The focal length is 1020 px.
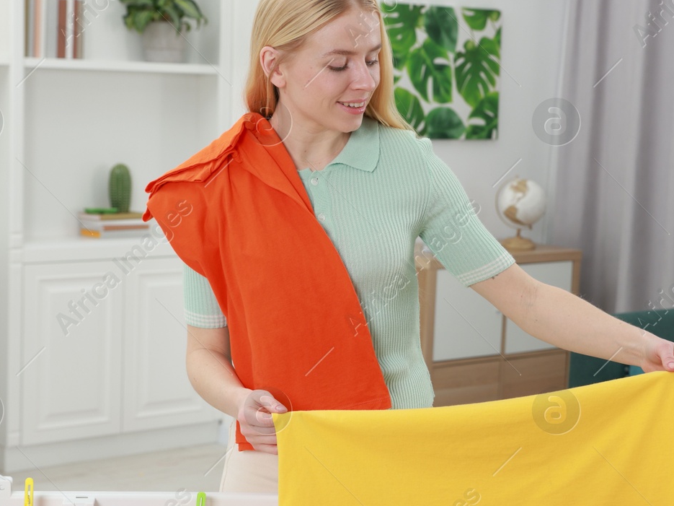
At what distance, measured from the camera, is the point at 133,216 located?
13.1ft

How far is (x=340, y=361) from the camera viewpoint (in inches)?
60.9

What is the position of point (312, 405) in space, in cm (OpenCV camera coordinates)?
(-4, 23, 157)

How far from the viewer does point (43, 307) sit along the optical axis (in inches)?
148

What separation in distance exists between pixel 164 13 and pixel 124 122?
494 millimetres

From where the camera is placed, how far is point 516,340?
4.01 m

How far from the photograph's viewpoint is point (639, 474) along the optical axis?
1.43m

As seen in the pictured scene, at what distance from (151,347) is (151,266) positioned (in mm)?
314

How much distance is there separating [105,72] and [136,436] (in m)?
1.44

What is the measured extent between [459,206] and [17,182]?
2.47 meters

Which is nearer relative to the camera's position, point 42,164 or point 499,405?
point 499,405

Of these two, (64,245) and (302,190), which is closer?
(302,190)

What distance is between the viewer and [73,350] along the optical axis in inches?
151

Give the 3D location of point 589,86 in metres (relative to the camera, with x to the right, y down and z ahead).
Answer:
(1.07, -0.70, 4.25)

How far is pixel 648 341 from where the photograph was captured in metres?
1.47

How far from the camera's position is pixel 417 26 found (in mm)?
4047

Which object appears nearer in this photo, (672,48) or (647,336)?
(647,336)

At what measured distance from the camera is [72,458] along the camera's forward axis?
12.9ft

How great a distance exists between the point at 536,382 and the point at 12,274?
2.04 meters

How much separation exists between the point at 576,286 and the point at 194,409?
5.37 feet

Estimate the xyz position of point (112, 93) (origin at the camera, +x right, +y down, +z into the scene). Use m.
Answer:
(-0.89, -0.63, 4.15)
